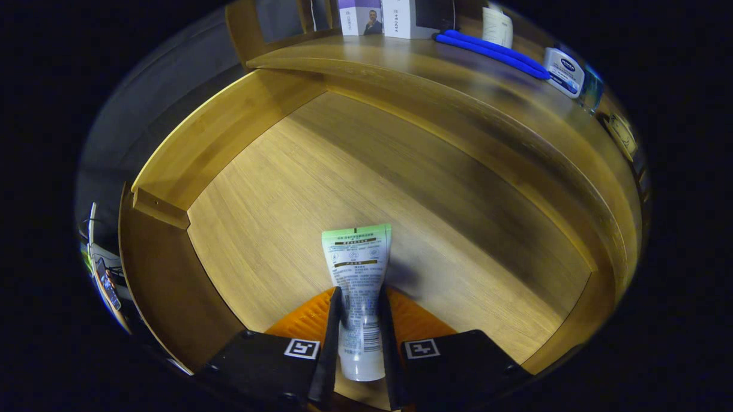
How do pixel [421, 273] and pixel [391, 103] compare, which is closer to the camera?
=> pixel [421, 273]
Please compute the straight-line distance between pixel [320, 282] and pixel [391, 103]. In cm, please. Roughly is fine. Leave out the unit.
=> 23
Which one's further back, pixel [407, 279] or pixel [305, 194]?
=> pixel [305, 194]
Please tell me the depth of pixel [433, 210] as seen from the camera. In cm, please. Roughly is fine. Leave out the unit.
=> 17
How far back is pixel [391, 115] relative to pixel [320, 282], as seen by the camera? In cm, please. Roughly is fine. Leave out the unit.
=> 7
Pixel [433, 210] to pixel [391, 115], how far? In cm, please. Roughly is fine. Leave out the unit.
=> 14
